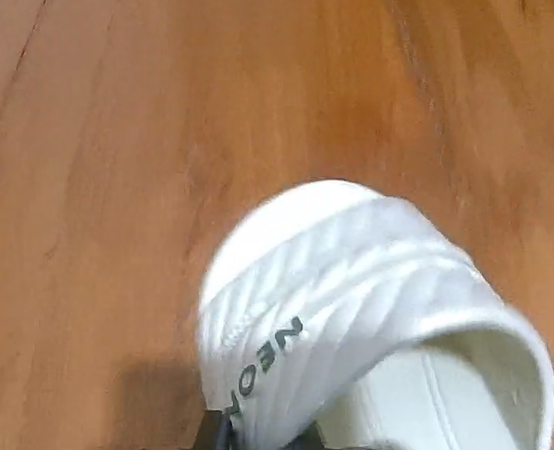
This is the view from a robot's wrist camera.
Question: Which is nearer to the camera, would you say: the point at column 79, row 280 or the point at column 61, row 419?
Answer: the point at column 61, row 419

Question: What's the camera's distance to the point at column 391, row 2? I need it in centimetres.
Answer: ~37.3 centimetres

Question: the depth at the point at column 139, row 157? I need it in centimetres.
Answer: ~31.1 centimetres

Question: How far is the point at column 462, row 166 from where the picture was taken? I need it in centimetres.
Answer: ~28.8 centimetres

Question: What depth does the camera see the point at column 213, row 143 at? I need it in centimetres.
Answer: ~31.1 centimetres

Question: Is the gap between the camera and the point at column 145, row 286 smaller than 11 centimetres?
Answer: no

Question: Q: distance between the point at column 391, row 2 and the point at column 61, row 419? I need it in centimetres.
Answer: ~32.5 centimetres

